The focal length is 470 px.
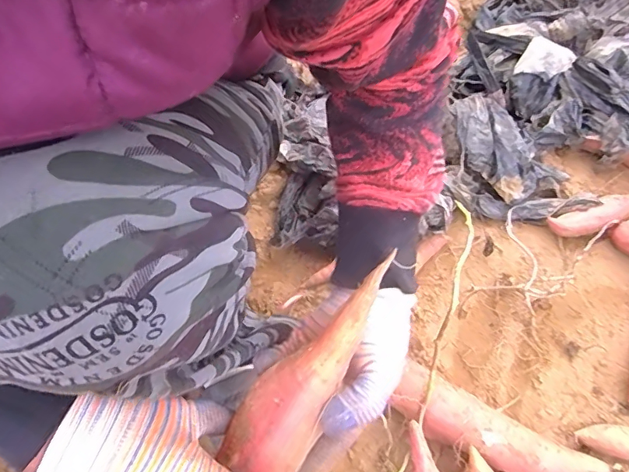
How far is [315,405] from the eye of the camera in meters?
0.315

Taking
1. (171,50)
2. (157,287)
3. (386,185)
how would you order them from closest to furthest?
(171,50), (157,287), (386,185)

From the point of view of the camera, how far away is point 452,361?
22.49 inches

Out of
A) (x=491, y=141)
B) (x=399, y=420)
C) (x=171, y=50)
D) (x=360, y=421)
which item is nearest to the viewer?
(x=171, y=50)

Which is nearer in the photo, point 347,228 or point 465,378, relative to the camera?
point 347,228

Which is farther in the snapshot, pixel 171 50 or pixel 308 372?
pixel 308 372

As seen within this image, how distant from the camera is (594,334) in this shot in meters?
0.582

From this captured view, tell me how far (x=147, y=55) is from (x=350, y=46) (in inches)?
5.14

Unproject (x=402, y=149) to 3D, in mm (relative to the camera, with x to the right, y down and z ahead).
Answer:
(62, -61, 331)

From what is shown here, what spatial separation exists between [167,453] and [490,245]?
1.552 feet

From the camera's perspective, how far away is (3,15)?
0.119m

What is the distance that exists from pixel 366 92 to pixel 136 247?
0.214 m

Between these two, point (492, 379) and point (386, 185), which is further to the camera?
point (492, 379)

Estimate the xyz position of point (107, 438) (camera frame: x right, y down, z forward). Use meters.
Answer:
(-0.124, 0.121, 0.276)

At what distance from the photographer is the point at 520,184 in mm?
629

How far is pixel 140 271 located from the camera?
0.550ft

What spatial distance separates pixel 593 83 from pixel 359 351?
591mm

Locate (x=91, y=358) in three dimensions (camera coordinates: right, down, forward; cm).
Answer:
(-8.0, 4.4, 16.4)

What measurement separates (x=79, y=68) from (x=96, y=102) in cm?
1.3

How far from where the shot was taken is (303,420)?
0.312m

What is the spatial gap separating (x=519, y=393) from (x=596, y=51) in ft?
1.952

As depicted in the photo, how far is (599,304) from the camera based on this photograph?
1.964 feet

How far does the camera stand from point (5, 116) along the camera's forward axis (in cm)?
13.6
